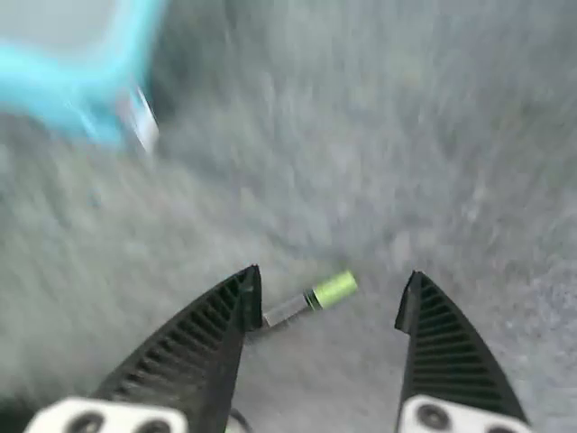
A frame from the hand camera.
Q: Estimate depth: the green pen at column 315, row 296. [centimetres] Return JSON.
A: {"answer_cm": 25.9}
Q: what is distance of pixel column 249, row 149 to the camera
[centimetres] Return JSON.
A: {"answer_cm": 23.6}
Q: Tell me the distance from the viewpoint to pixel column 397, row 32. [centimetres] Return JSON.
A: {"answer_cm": 22.6}
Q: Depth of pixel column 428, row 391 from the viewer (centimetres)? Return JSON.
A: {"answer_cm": 8.3}
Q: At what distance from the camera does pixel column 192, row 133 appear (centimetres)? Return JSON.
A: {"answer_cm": 23.3}
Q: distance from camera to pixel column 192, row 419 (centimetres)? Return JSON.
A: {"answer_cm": 7.6}
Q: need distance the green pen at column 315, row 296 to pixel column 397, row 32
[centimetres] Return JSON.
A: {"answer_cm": 16.2}
